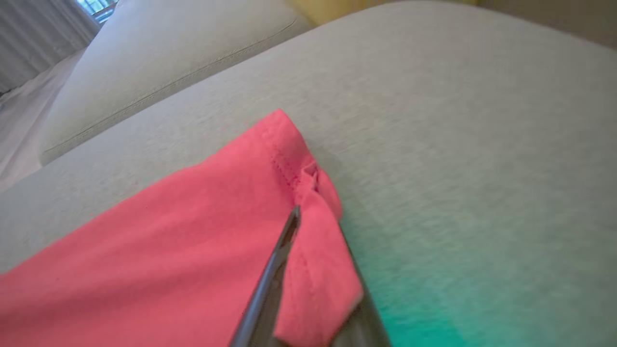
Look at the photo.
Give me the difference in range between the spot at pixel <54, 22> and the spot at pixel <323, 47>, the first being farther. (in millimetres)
Just about 2030 mm.
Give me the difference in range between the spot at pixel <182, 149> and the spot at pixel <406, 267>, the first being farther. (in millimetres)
Just about 76 mm.
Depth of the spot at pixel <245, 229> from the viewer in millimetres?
Estimated at 110 mm.
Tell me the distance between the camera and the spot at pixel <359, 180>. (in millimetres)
121 mm, roughly.
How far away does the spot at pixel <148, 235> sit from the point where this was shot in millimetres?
Roughly 118 mm from the viewpoint.
